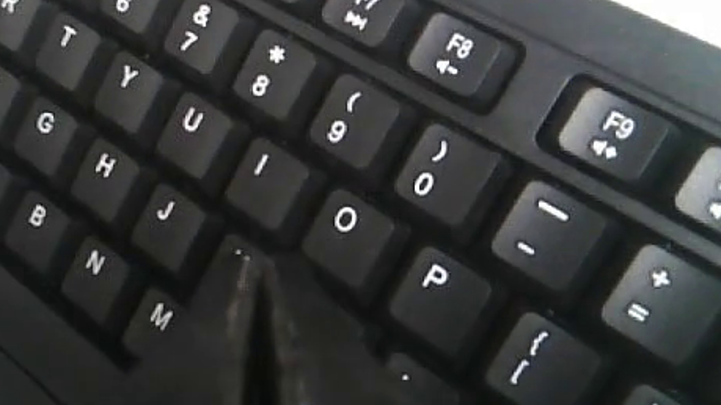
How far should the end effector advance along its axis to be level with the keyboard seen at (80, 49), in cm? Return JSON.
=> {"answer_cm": 6.8}
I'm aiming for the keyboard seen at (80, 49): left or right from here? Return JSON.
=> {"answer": "left"}
